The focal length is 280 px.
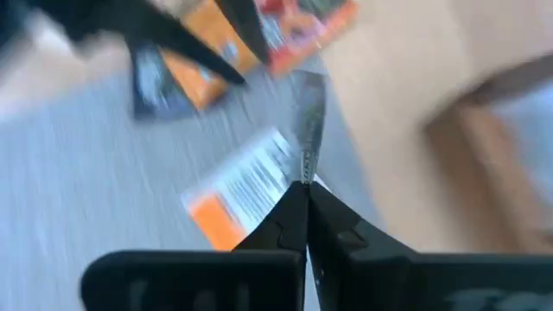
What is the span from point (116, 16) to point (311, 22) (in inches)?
5.44

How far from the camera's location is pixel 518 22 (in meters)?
0.172

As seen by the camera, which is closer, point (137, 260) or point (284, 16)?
point (137, 260)

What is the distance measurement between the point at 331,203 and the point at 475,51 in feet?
0.527

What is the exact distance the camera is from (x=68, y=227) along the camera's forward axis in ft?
0.671

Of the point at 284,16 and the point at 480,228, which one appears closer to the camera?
the point at 480,228

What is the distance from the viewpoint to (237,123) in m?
0.195

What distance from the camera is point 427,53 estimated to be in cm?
17.9

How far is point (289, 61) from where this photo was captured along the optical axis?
0.193m

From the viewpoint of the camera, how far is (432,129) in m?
0.169

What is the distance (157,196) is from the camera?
19.5cm

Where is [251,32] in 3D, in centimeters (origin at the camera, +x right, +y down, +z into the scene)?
(-1.1, -5.7, 12.9)

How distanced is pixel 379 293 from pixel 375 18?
0.638ft

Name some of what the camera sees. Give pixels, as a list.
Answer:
- dark packet (308, 121)

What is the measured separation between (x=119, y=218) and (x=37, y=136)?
0.355ft

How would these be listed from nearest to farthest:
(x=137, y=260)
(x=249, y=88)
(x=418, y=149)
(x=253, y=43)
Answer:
(x=137, y=260) → (x=253, y=43) → (x=418, y=149) → (x=249, y=88)

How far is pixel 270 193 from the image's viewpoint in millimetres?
179

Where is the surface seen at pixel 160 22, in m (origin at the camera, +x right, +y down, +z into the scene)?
(-0.043, -0.050, 0.104)
